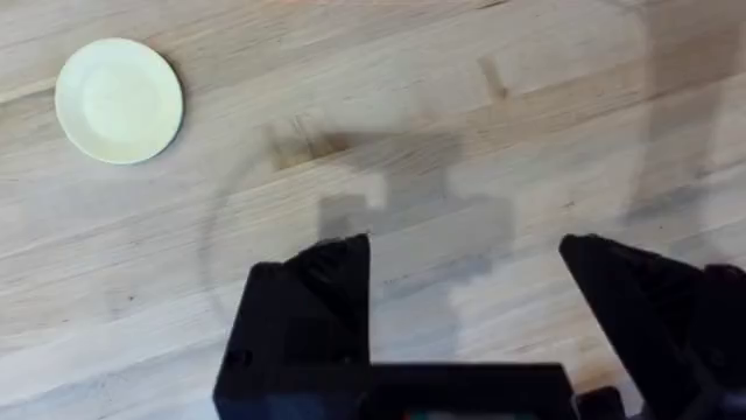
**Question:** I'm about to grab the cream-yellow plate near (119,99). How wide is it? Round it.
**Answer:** 12 cm, roughly.

